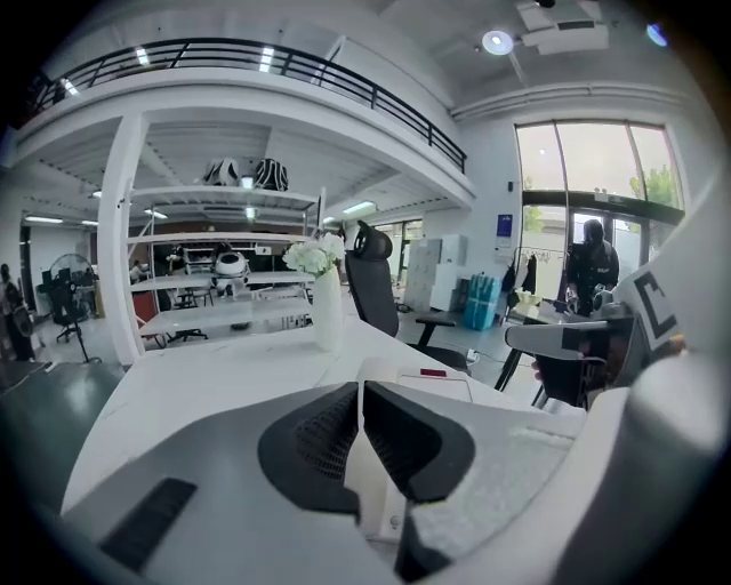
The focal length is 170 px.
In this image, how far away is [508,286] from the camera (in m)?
2.721

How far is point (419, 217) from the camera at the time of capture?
4.474 meters

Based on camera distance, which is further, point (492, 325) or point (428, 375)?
point (492, 325)

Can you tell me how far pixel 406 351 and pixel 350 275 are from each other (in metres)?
0.321

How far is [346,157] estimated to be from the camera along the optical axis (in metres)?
2.305

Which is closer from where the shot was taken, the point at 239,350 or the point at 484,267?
the point at 239,350

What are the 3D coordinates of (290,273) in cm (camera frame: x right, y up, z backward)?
(-89.8, 25.3, -202.5)

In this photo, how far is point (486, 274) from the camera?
314.0 centimetres

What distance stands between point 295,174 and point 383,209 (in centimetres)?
301.6

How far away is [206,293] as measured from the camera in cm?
300.1

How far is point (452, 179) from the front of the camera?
8.592ft

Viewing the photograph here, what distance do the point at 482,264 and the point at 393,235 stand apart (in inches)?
116.35

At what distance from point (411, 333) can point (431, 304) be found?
4.377ft

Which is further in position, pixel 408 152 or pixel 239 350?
pixel 408 152

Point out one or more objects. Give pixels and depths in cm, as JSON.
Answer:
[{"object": "telephone", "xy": [439, 385], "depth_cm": 21.3}]

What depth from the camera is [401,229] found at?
511.5cm

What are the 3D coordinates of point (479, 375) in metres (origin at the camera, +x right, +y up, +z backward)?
(1.149, -0.810, -1.440)

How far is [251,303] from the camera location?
6.572 ft
